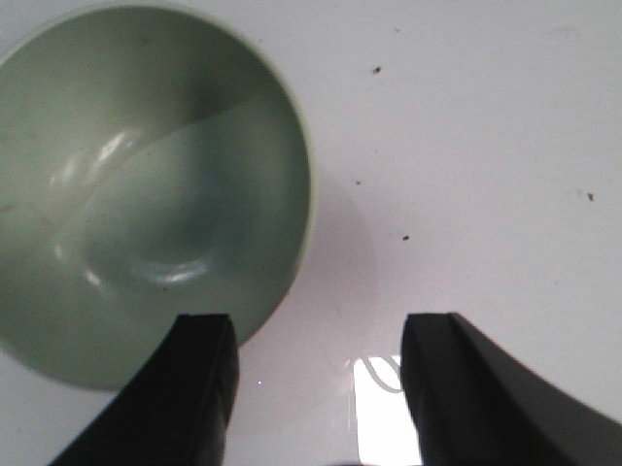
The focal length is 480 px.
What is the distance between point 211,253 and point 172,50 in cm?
9.1

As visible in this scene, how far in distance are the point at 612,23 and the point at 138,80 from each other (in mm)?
228

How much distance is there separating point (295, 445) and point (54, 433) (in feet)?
0.36

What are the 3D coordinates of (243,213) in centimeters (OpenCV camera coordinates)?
(-3.0, -0.4, 22.4)

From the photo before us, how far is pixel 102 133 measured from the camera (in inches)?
8.89

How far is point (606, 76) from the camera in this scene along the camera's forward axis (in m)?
0.23

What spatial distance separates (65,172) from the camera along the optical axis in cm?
22.2

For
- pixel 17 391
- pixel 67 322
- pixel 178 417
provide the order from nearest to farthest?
1. pixel 178 417
2. pixel 67 322
3. pixel 17 391

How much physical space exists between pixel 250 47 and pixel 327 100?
5.7cm

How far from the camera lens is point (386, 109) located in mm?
233

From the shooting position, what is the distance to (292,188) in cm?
20.5

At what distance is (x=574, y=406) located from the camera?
7.6cm

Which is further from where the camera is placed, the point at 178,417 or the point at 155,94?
the point at 155,94

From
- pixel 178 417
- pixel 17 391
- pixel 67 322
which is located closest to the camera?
pixel 178 417

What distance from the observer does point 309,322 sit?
225 millimetres

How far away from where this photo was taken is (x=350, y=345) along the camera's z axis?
8.82 inches

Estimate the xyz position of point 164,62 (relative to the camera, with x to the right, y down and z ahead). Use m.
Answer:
(-0.062, -0.069, 0.207)

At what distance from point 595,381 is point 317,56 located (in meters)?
0.20

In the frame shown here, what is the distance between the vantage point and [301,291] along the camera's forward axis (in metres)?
0.23

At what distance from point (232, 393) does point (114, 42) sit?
6.15 inches

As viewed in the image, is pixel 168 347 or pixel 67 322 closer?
pixel 168 347

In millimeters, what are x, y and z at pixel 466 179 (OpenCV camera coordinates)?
(76, -20, 230)

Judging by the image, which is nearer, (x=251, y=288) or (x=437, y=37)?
(x=251, y=288)
